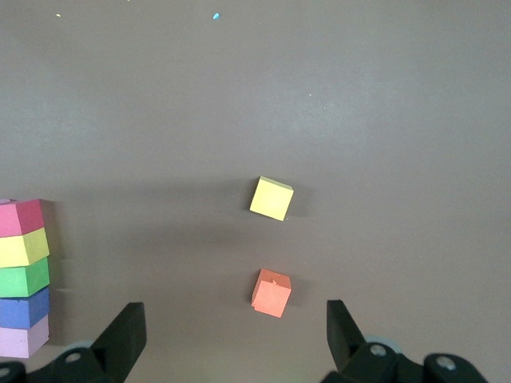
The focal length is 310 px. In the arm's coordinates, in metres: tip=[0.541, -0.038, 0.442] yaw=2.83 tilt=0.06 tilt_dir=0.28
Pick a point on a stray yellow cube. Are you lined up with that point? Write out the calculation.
Stray yellow cube: pixel (272, 197)
Where the gripper would land: (260, 193)
Offset right in the image ~ 0.022 m
Offset up in the image ~ -0.007 m
Image right, in the arm's axes = (cos(yaw), sin(yaw)) = (cos(2.83), sin(2.83)) = (-0.952, 0.307)
Image up, in the arm's axes = (-sin(yaw), cos(yaw)) = (-0.307, -0.952)
Move = offset right * image right + offset up * image up = 0.022 * (-0.952, 0.307) + (-0.007) * (-0.307, -0.952) = (-0.019, 0.013) m
New position = tip + move = (0.541, -0.038) + (-0.019, 0.013) = (0.522, -0.025) m
Distance to move = sqrt((-0.019)**2 + 0.013**2) = 0.023 m
Lined up (within 0.02 m)? 0.023 >= 0.02, so no
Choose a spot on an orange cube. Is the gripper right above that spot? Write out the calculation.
Orange cube: pixel (272, 290)
Where the gripper would land: (260, 193)
Offset right in the image ~ 0.021 m
Offset up in the image ~ -0.182 m
Image right, in the arm's axes = (cos(yaw), sin(yaw)) = (cos(2.83), sin(2.83)) = (-0.952, 0.307)
Image up, in the arm's axes = (-sin(yaw), cos(yaw)) = (-0.307, -0.952)
Move = offset right * image right + offset up * image up = 0.021 * (-0.952, 0.307) + (-0.182) * (-0.307, -0.952) = (0.036, 0.180) m
New position = tip + move = (0.541, -0.038) + (0.036, 0.180) = (0.577, 0.142) m
Distance to move = sqrt(0.036**2 + 0.180**2) = 0.184 m
Lined up (within 0.02 m)? 0.184 >= 0.02, so no
